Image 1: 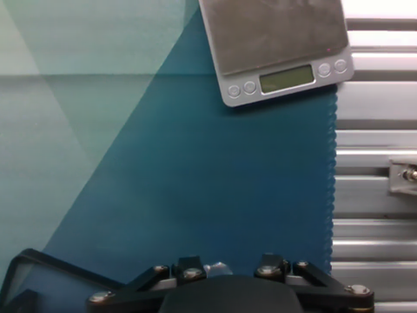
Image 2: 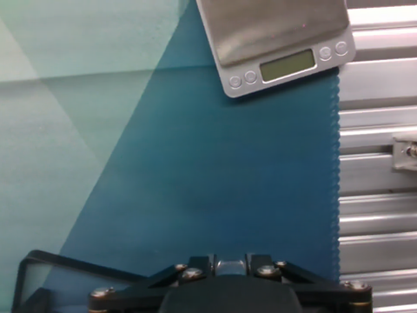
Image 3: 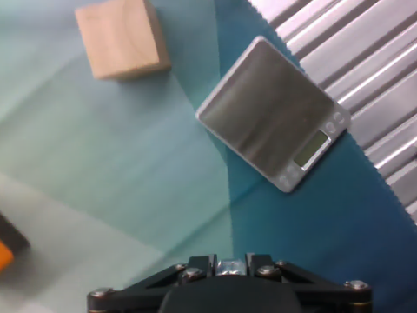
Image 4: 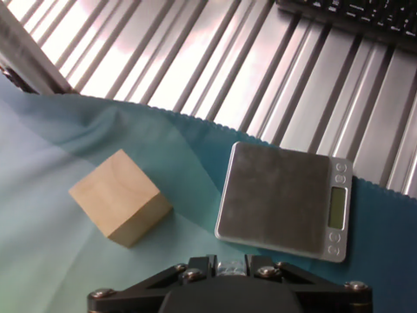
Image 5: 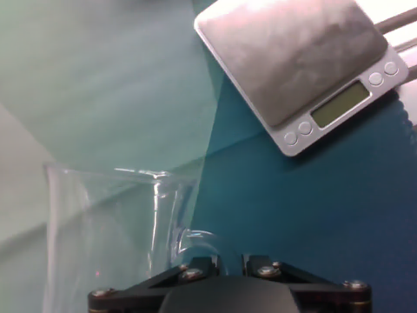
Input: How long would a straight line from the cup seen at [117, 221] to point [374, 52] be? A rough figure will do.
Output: Roughly 0.21 metres.
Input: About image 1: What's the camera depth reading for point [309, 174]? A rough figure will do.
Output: Roughly 0.32 metres.
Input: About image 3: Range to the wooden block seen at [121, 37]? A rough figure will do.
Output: Roughly 0.34 metres.
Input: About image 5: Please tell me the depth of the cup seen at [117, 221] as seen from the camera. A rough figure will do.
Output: Roughly 0.28 metres.
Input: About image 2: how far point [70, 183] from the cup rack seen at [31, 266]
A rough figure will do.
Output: Roughly 0.09 metres.
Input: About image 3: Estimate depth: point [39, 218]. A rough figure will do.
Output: Roughly 0.43 metres.
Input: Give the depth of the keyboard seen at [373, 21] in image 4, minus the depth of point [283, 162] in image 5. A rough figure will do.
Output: 0.16 metres.
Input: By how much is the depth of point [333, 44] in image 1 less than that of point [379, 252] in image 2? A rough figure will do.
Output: 0.06 metres.
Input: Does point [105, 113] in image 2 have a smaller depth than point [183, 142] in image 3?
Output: Yes.
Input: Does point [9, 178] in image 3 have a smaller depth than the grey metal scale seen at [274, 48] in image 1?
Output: No.
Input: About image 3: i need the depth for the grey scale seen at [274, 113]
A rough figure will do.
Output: Roughly 0.39 metres.
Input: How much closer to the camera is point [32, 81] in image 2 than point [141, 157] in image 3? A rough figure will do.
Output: 0.10 metres.
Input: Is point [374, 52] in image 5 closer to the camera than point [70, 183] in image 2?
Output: Yes.
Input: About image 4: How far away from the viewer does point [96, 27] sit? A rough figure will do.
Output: Roughly 0.51 metres.
